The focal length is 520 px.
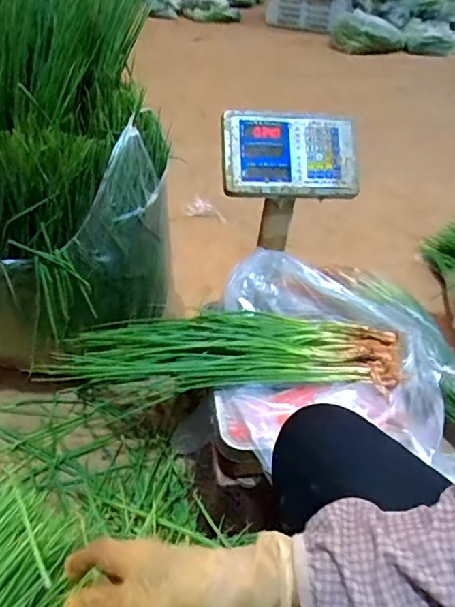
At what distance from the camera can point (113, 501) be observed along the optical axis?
86.9 centimetres

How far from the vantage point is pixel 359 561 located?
36.4 centimetres

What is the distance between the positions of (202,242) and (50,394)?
2.199 ft

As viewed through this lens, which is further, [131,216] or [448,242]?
[448,242]

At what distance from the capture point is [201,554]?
0.389m

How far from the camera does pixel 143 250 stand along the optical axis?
92.4cm

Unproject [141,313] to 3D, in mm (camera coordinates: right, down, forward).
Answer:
(-156, 18, 942)

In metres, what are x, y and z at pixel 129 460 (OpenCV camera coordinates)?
(-0.183, 0.290, 0.967)

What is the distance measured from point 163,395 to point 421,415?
1.286ft

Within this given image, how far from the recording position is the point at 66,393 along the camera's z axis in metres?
1.062

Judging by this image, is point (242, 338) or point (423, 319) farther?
point (423, 319)

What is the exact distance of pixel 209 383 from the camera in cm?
80.7

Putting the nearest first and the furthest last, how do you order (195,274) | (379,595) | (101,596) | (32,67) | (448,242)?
(379,595) → (101,596) → (32,67) → (448,242) → (195,274)

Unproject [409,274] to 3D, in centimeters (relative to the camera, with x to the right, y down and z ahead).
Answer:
(57.5, -9.0, 165.6)

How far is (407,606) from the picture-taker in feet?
1.131

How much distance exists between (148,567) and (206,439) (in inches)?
14.53

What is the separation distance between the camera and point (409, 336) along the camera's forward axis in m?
0.903

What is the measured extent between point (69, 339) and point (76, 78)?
0.411 m

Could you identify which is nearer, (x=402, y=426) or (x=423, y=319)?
(x=402, y=426)

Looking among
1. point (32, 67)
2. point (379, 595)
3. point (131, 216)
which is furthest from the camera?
point (131, 216)

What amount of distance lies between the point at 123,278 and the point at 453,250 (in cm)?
69.4

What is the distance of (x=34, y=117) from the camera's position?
764mm

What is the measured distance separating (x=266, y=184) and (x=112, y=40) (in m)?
0.332
